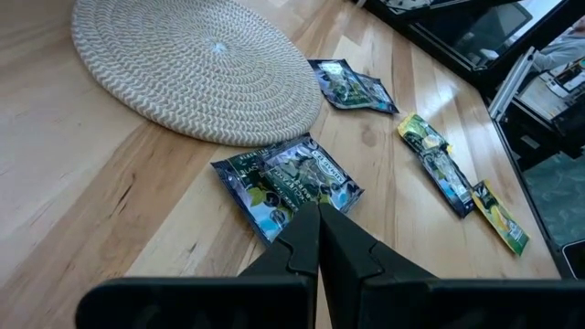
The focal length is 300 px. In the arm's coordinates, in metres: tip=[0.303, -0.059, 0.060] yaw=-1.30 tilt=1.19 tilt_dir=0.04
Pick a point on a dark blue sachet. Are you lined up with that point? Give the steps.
Dark blue sachet: at (288, 184)
Spot straight below the gripper: (254, 279)
Gap right in the image ~ 0.012 m
Gap up in the image ~ 0.061 m
Image right, in the arm's axes = (cos(yaw), sin(yaw)) = (cos(-1.30), sin(-1.30)) = (0.267, -0.964)
Image up, in the arm's axes = (-sin(yaw), cos(yaw)) = (0.964, 0.267)
Move = gap right * image right + gap up * image up = 0.012 * (0.267, -0.964) + 0.061 * (0.964, 0.267) = (0.062, 0.005) m
Goal = tip + move = (0.303, -0.059) + (0.062, 0.005) = (0.365, -0.054) m
Length of the move = sqrt(0.062**2 + 0.005**2) = 0.062 m
Lined up (within 0.02 m)? 0.062 >= 0.02, so no
